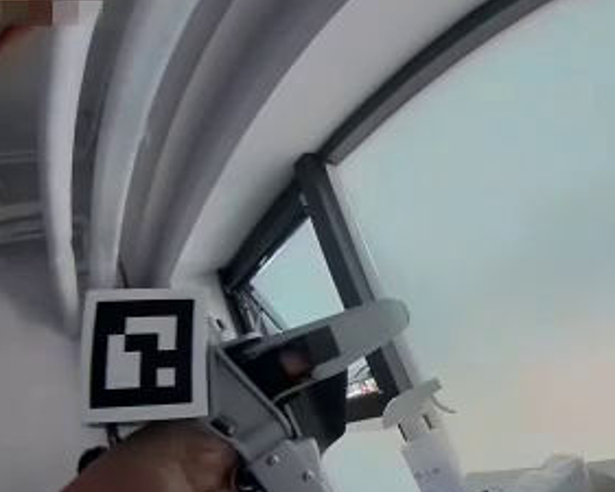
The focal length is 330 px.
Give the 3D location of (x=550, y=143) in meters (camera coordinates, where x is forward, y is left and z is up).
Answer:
(0.661, -0.530, 0.285)

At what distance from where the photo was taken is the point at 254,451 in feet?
0.531

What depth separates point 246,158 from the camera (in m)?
1.131

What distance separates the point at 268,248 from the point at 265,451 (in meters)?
1.355

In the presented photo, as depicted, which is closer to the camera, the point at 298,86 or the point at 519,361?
the point at 519,361

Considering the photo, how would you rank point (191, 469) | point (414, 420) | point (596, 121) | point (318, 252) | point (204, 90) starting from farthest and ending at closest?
point (318, 252), point (204, 90), point (596, 121), point (414, 420), point (191, 469)

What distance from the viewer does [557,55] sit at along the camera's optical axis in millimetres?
645

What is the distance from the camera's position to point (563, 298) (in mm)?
616

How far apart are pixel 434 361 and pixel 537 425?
0.379 metres

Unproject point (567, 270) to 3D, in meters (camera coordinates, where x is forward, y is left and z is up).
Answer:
(0.612, -0.583, -0.019)

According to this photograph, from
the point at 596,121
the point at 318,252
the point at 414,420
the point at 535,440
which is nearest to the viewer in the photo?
the point at 414,420

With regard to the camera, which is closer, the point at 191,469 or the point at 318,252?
the point at 191,469

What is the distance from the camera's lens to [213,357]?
179 millimetres

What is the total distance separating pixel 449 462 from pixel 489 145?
0.776 metres

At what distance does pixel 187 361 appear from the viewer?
6.77 inches

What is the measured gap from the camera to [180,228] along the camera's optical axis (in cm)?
151.3

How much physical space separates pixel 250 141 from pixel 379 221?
458mm

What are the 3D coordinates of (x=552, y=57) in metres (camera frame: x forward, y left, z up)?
(0.655, -0.518, 0.505)

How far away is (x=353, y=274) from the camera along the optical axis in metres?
1.070

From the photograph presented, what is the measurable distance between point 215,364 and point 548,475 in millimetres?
347

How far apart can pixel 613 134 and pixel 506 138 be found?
0.262 m

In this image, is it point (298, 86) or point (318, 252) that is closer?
point (298, 86)

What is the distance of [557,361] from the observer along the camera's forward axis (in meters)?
0.616
